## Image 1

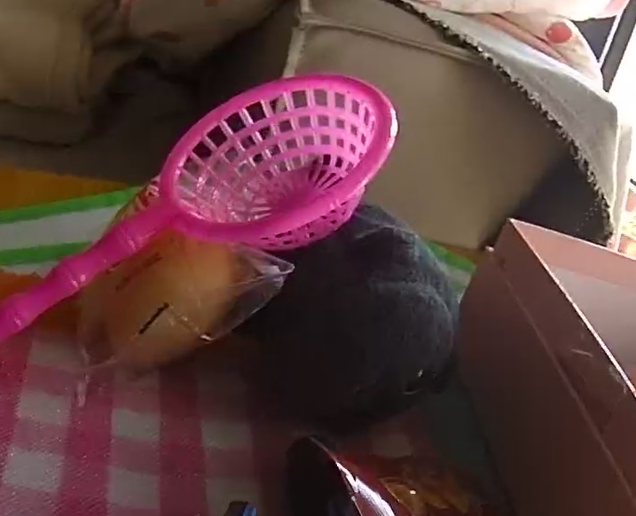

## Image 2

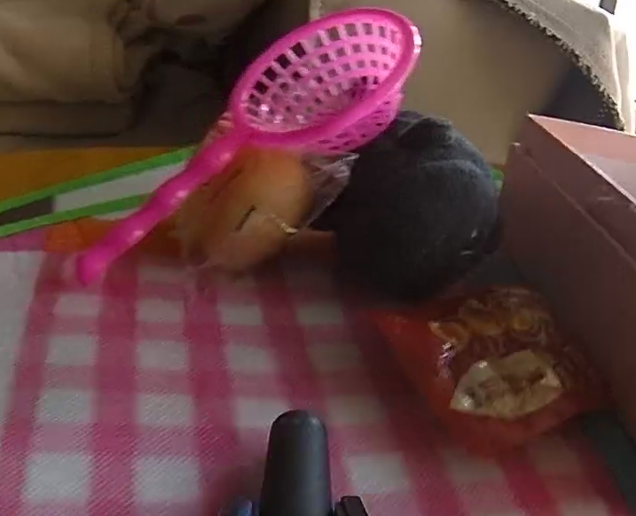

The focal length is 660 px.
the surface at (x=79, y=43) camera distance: 53.2cm.
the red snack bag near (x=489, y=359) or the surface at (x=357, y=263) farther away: The surface at (x=357, y=263).
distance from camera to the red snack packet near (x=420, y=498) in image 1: 18.6cm.
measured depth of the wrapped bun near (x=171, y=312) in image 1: 20.0cm.
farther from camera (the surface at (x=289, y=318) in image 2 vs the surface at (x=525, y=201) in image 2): The surface at (x=525, y=201) in image 2.
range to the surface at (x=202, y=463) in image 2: 17.9cm.
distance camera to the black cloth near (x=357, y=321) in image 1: 20.4cm.
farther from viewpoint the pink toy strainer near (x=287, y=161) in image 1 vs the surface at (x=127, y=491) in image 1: The pink toy strainer near (x=287, y=161) in image 1.
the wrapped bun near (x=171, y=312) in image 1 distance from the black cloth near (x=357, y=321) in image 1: 5.7cm.
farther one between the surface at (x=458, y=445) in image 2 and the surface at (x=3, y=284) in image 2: The surface at (x=3, y=284) in image 2.
